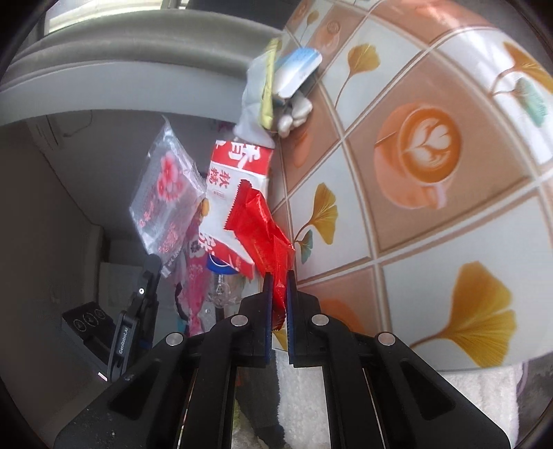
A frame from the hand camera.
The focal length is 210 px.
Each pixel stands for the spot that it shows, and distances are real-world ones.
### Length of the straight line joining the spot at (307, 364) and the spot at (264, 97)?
7.9 in

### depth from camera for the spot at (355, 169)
5.0 in

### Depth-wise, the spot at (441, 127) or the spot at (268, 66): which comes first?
The spot at (441, 127)

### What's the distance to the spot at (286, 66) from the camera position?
6.4 in

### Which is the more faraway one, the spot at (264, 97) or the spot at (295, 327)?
The spot at (264, 97)

